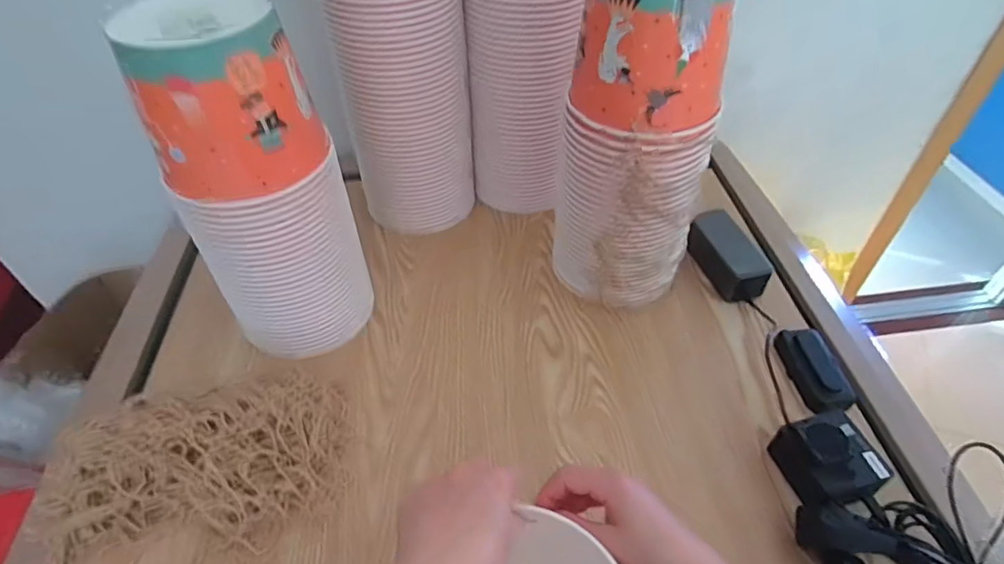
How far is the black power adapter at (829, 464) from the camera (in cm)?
52.9
